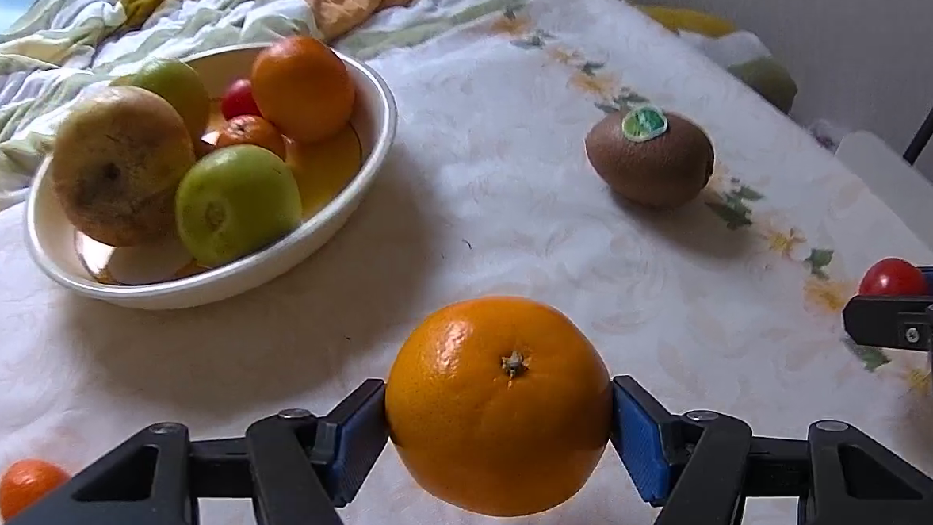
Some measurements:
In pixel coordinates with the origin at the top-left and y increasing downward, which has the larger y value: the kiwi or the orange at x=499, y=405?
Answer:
the orange
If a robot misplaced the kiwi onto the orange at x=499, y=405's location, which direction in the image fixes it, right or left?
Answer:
right
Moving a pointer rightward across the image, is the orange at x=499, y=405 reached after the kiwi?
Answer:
no
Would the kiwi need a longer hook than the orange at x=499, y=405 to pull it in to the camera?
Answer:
yes
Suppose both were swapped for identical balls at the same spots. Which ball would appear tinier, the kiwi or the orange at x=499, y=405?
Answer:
the kiwi
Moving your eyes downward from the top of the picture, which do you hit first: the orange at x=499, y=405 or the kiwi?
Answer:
the kiwi
